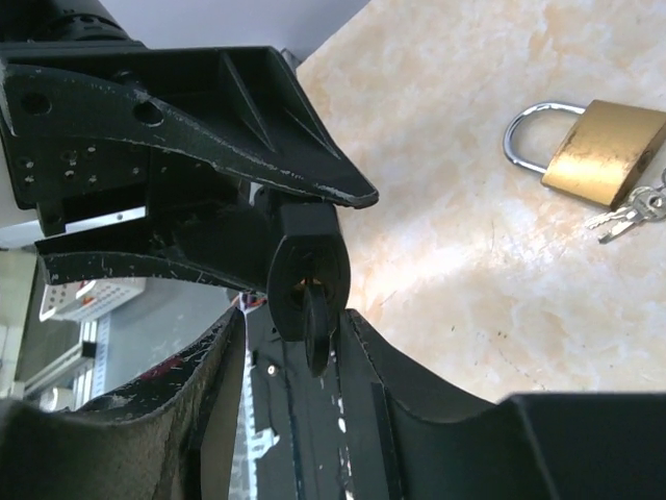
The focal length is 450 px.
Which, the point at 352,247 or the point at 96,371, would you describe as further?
the point at 96,371

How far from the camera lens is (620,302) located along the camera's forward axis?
28.6cm

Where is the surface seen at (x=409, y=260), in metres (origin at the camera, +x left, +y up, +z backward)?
(-0.066, -0.010, -0.398)

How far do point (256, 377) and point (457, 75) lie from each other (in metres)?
0.357

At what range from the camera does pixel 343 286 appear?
0.159m

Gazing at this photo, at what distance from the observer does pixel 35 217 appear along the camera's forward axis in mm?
180

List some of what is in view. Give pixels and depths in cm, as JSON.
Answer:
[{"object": "key", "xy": [313, 323], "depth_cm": 15.0}]

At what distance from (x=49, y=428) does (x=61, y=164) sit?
0.515ft

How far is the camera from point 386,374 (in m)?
0.089

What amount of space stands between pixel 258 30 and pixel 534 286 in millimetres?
496

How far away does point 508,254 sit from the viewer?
0.342m

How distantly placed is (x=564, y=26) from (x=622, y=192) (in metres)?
0.158

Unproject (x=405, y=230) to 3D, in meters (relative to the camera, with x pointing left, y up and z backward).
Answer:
(-0.064, 0.017, -0.410)

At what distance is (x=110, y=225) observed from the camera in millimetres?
194

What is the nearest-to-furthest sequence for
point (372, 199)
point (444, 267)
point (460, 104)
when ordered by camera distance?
point (372, 199)
point (444, 267)
point (460, 104)

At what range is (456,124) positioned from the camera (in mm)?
407

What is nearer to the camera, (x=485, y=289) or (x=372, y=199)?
(x=372, y=199)

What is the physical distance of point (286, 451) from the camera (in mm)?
416
